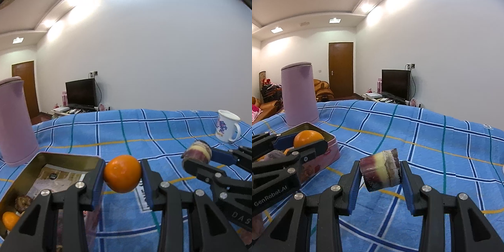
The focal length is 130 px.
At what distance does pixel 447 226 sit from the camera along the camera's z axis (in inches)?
4.31

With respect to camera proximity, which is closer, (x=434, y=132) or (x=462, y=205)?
(x=462, y=205)

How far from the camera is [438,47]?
1195 mm

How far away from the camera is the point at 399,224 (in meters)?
0.125

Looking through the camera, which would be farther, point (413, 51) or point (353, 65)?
point (353, 65)

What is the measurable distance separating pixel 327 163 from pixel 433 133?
0.893 ft

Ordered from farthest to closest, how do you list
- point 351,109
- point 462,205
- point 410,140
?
point 351,109
point 410,140
point 462,205

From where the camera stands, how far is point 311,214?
5.9 cm

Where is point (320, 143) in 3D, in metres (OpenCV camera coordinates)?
(-0.068, 0.020, 0.136)

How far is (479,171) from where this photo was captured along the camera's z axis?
7.77 inches

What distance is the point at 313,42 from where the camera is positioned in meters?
3.161

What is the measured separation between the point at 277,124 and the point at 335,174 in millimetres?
385

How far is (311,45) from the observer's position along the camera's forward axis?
10.416ft

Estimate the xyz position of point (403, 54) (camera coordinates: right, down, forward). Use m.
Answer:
(0.407, -1.190, 1.808)

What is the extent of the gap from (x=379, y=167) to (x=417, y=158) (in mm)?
173

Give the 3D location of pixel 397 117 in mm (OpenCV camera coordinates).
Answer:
(58, -27, 370)

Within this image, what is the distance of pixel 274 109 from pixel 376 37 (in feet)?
9.970

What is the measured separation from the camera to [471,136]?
0.895ft

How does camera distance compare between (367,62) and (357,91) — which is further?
(357,91)

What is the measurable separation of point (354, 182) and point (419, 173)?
0.165m

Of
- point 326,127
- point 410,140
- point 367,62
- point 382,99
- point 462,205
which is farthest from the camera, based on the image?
point 367,62

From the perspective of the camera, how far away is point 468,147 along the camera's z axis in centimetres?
26.8

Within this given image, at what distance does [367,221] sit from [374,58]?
10.182ft
